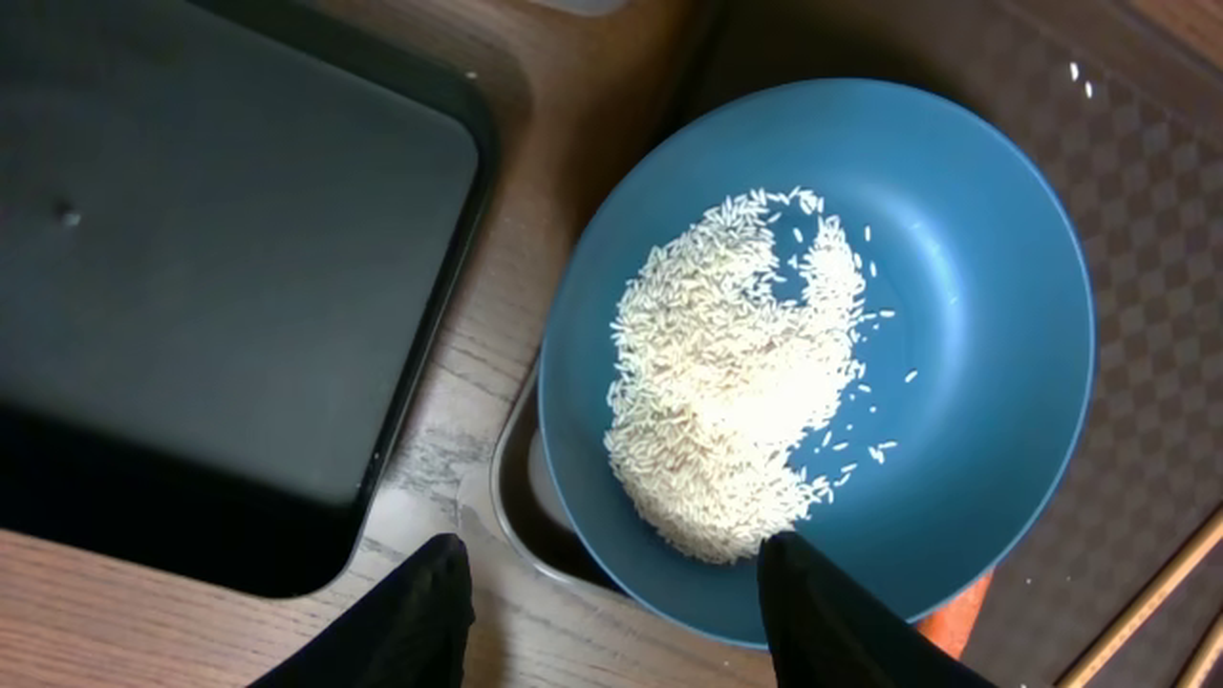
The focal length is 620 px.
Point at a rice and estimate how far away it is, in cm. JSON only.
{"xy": [736, 404], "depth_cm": 25.1}
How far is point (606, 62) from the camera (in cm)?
23.0
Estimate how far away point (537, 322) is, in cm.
24.4
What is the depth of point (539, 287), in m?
0.242
